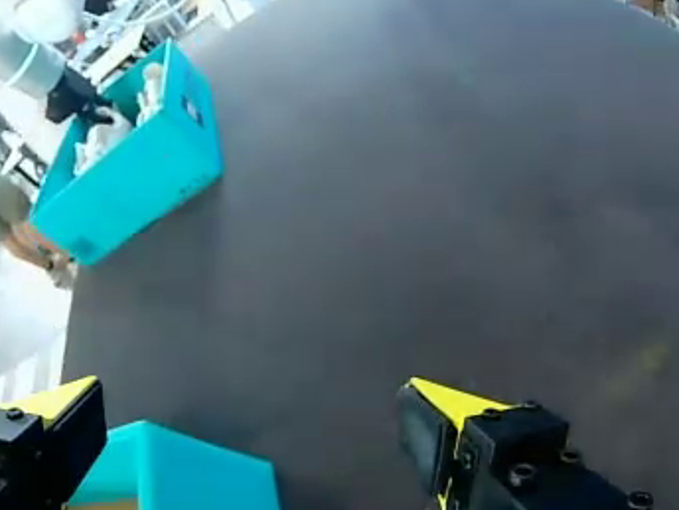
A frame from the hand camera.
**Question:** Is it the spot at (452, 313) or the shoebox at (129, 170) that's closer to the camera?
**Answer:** The spot at (452, 313).

